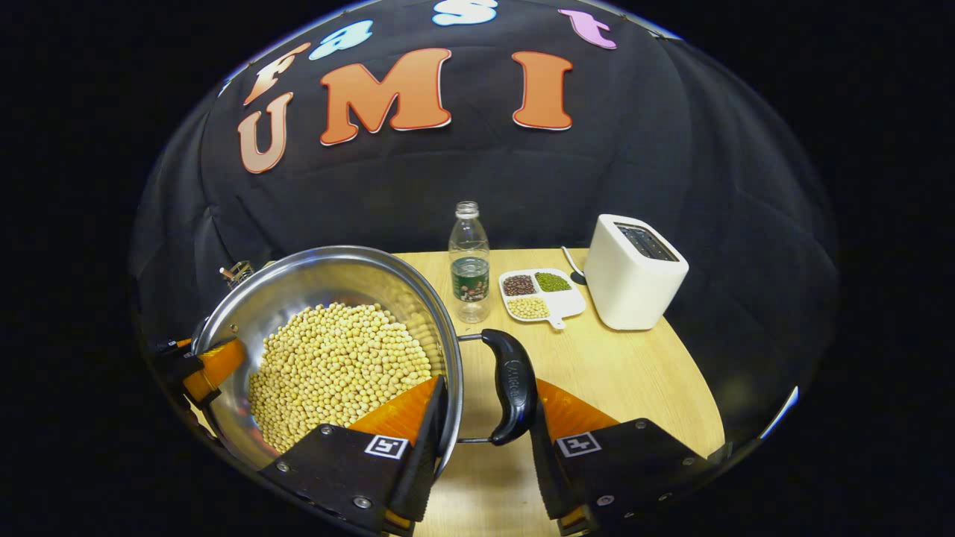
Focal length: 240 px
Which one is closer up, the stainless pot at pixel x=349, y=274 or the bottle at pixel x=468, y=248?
stainless pot
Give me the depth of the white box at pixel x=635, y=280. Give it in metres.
0.306
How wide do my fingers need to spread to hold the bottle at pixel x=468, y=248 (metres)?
0.055
